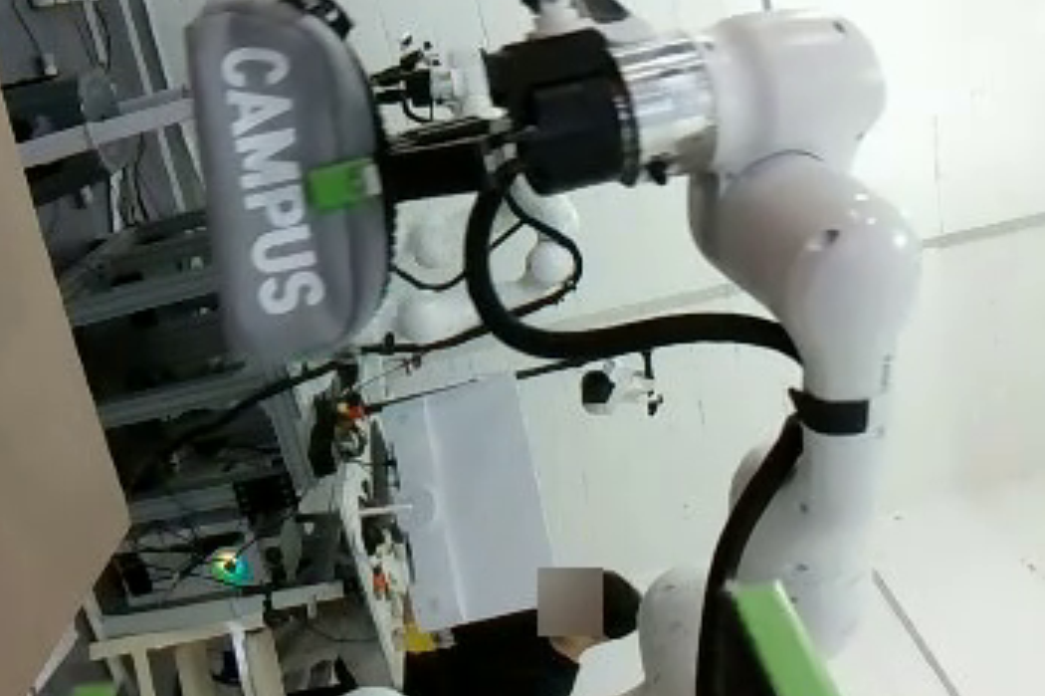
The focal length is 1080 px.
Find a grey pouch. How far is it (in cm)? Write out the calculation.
Pixel: (282, 91)
Edge pixels: (271, 0), (316, 353)
Span in pixels = √((316 − 271)² + (353 − 0)²) = 356 px
Real span ≈ 19.8 cm
Distance = focal length × real span ÷ span in pixels = 1080 × 19.8 ÷ 356 = 60.1 cm
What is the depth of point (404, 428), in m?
2.676
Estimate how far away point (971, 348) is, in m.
3.931
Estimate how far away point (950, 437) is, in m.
4.060
